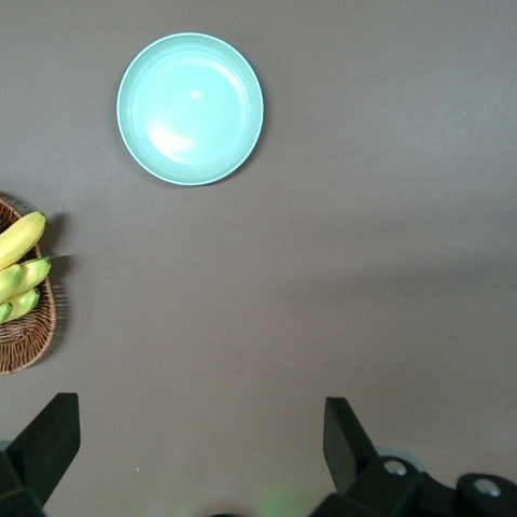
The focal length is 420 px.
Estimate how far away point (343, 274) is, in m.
0.625
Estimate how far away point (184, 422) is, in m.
0.672
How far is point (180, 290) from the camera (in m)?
0.632
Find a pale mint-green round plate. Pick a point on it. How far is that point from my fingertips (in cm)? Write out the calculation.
Where the fingertips would meet: pixel (202, 420), depth: about 16.4 cm
Pale mint-green round plate: pixel (190, 97), depth: about 57.7 cm
Ahead = object depth - fingertip depth = 57.7 - 16.4 = 41.3 cm
Right of the fingertips: about -4.3 cm
Down from the fingertips: about -29.2 cm
Distance = sqrt(ahead^2 + right^2 + down^2) = sqrt(41.3^2 + (-4.3)^2 + (-29.2)^2) = 50.8 cm
